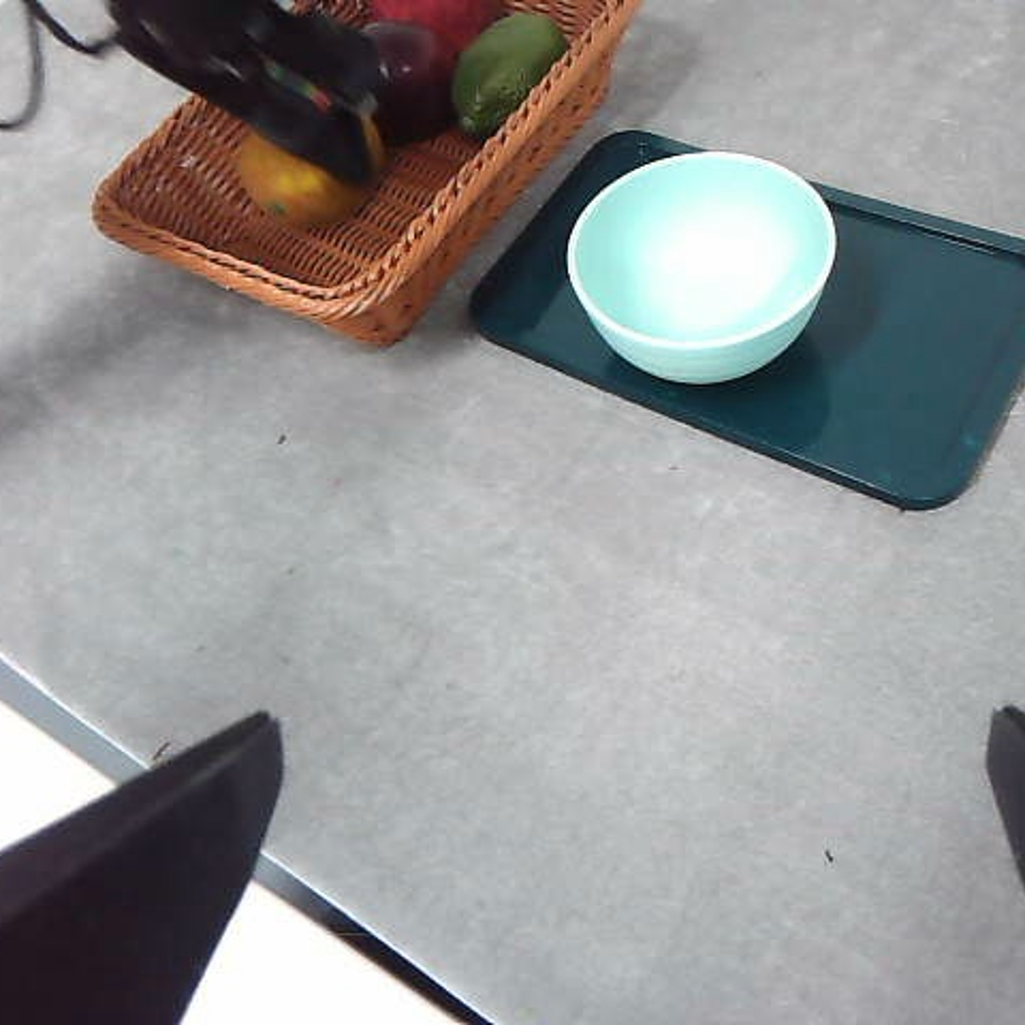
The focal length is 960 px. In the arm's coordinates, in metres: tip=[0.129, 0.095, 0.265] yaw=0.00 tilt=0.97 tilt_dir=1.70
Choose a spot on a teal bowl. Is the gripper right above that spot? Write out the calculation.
Teal bowl: pixel (699, 257)
Spot straight below the gripper: (764, 1003)
Offset right in the picture ≈ -0.009 m
Offset up in the picture ≈ 0.330 m
Picture right, in the arm's axes = (cos(yaw), sin(yaw)) = (cos(0.00), sin(0.00)) = (1.000, 0.000)
Picture up, in the arm's axes = (-sin(yaw), cos(yaw)) = (0.000, 1.000)
Move = offset right × picture right + offset up × picture up = -0.009 × (1.000, 0.000) + 0.330 × (0.000, 1.000) = (-0.009, 0.330) m
Target = tip + move = (0.129, 0.095) + (-0.009, 0.330) = (0.120, 0.425) m
Length of the move = √((-0.009)² + 0.330²) = 0.330 m
Lined up (within 0.02 m)? 0.330 ≥ 0.02, so no
